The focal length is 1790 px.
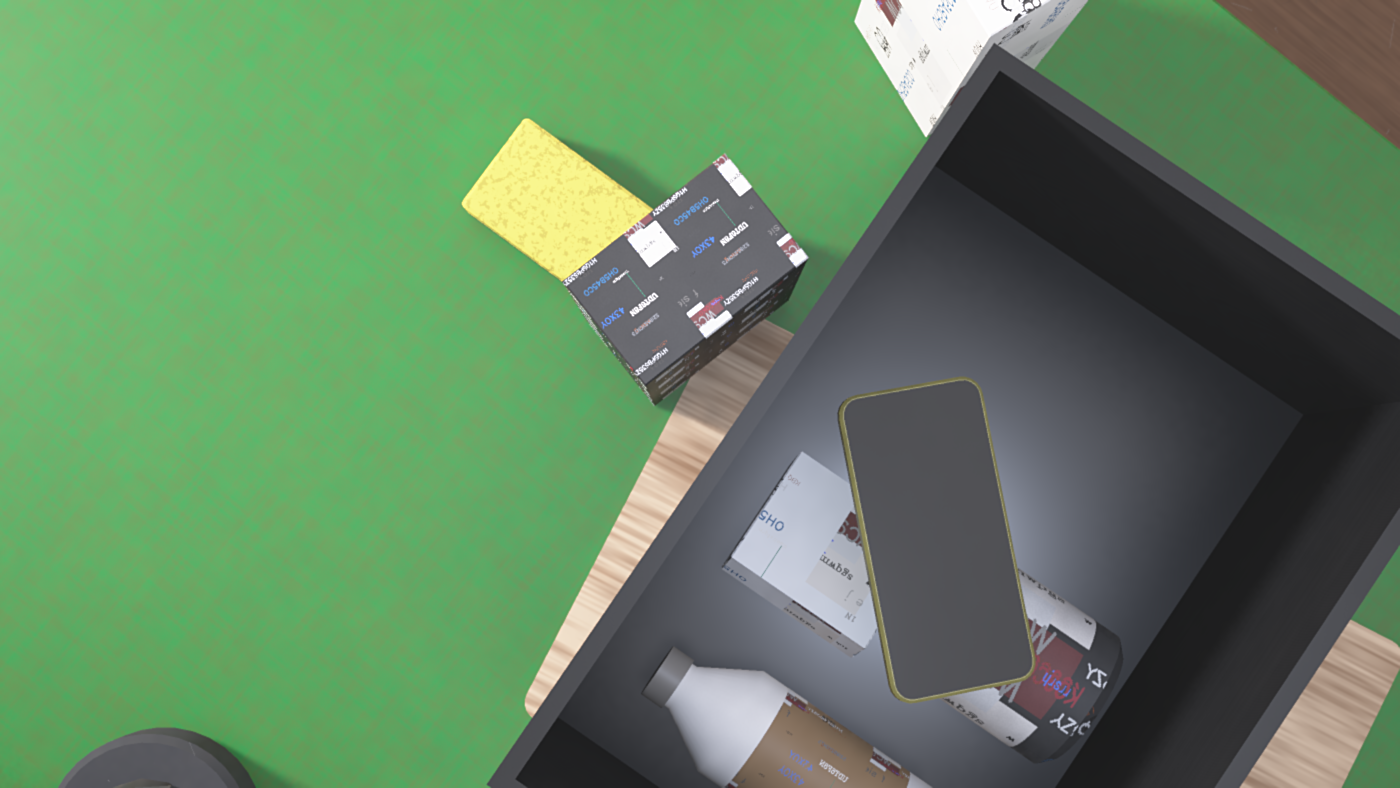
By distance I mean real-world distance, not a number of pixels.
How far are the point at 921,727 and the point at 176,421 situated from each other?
0.44m

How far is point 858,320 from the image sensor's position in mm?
975

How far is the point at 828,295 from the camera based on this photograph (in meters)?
0.76

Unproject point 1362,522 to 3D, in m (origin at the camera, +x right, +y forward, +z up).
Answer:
(0.290, 0.783, -0.056)

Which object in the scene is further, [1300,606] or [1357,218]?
[1357,218]

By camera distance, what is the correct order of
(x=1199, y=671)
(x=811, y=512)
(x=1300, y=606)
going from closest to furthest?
(x=1300, y=606) < (x=1199, y=671) < (x=811, y=512)

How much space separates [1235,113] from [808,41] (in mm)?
238

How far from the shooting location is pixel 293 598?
0.97m

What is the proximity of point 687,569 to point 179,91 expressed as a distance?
383 mm

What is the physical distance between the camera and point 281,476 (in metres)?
0.97

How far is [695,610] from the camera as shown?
0.97m

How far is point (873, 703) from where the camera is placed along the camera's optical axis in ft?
3.16

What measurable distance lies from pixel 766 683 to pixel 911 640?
0.289 feet

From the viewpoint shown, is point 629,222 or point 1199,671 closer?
point 1199,671

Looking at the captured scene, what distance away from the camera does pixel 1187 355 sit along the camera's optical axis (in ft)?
3.20

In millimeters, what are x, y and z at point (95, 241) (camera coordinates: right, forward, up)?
(-331, 980, 84)

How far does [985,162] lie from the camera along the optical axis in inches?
35.83
